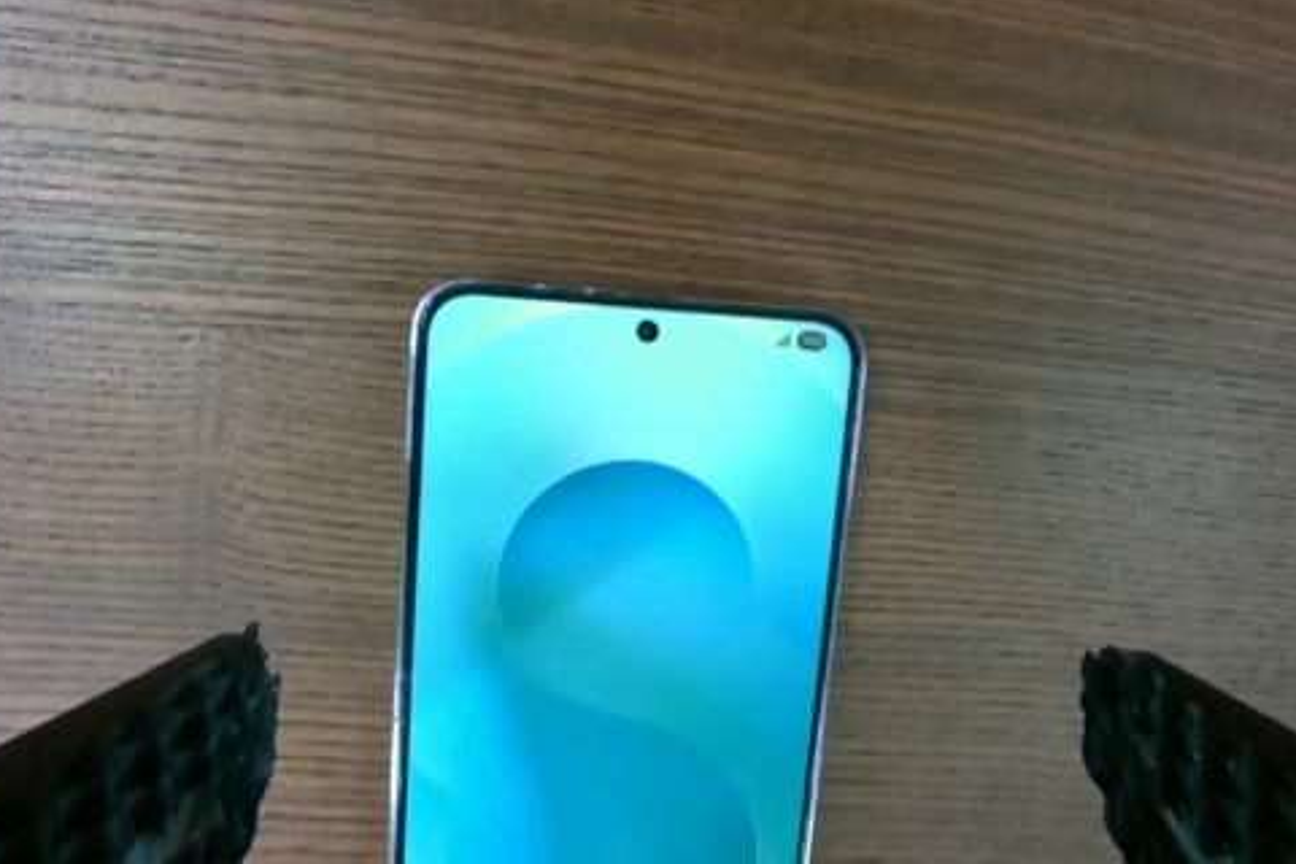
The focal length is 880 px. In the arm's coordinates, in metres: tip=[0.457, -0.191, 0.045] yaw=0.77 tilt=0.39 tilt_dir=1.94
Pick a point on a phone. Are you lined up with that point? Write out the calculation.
Phone: pixel (633, 422)
Where the gripper would land: (645, 558)
Gap right in the image ≈ -0.002 m
Gap up in the image ≈ 0.023 m
Image right, in the arm's axes = (cos(yaw), sin(yaw)) = (cos(0.77), sin(0.77)) = (0.718, 0.696)
Image up, in the arm's axes = (-sin(yaw), cos(yaw)) = (-0.696, 0.718)
Move = gap right * image right + gap up * image up = -0.002 * (0.718, 0.696) + 0.023 * (-0.696, 0.718) = (-0.017, 0.015) m
Target = tip + move = (0.457, -0.191) + (-0.017, 0.015) = (0.440, -0.176) m
Distance to move = sqrt((-0.017)^2 + 0.015^2) = 0.023 m
Lined up (within 0.02 m)? 0.023 >= 0.02, so no
